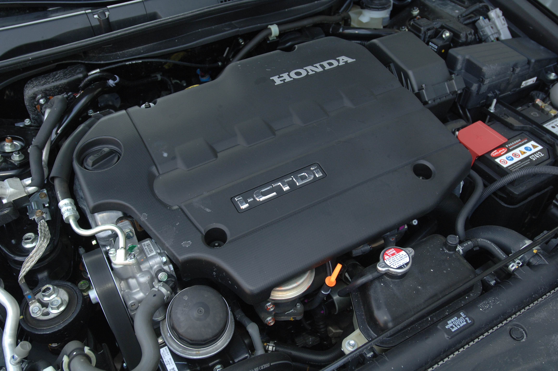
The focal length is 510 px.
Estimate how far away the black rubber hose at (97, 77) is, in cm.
118.5
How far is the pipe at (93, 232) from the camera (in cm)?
86.0
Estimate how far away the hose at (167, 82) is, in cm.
125.1
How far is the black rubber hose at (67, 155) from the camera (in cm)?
101.0
